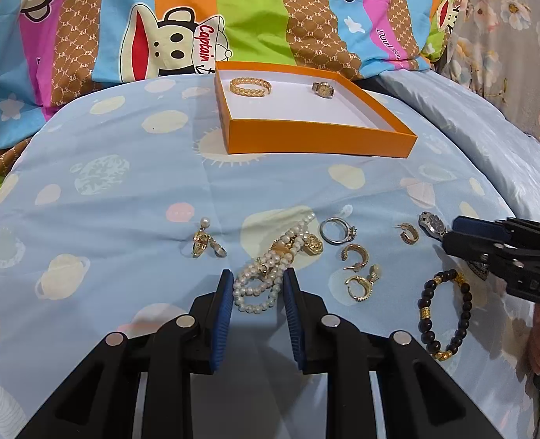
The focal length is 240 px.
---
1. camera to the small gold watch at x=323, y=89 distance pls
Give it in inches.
around 12.4 inches
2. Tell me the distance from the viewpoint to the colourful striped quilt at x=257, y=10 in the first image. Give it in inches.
around 13.5 inches
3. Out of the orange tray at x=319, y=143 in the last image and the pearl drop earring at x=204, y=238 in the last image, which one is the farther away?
the orange tray
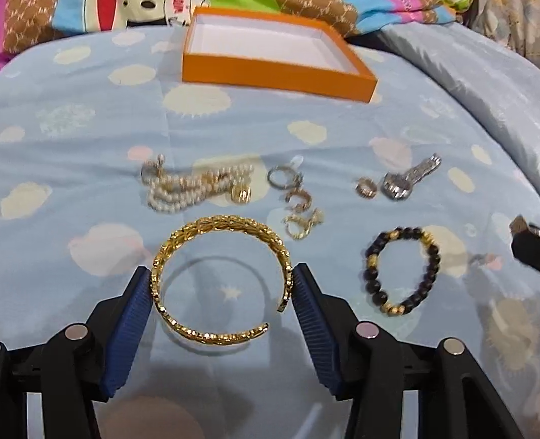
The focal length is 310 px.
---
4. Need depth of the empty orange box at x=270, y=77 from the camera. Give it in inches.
around 11.1 inches
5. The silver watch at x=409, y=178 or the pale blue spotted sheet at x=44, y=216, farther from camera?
the silver watch
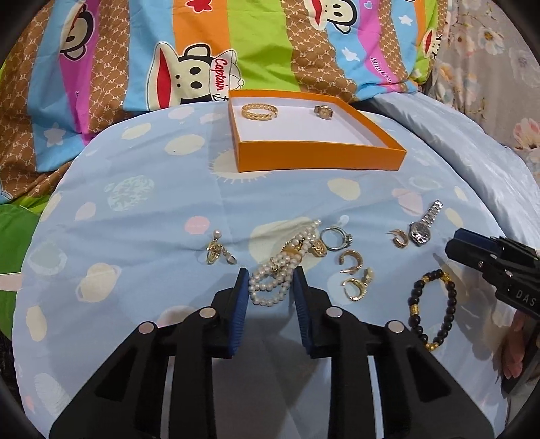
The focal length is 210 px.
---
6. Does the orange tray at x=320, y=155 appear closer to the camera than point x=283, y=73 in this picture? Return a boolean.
true
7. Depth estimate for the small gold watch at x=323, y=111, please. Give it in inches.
around 12.2 inches
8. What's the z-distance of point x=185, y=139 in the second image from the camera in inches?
around 8.7 inches
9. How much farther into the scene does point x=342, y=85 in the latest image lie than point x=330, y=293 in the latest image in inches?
around 10.8 inches
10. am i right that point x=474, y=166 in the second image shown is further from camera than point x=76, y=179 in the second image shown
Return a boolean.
true
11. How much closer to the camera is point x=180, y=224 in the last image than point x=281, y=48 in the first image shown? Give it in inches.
10.1 inches
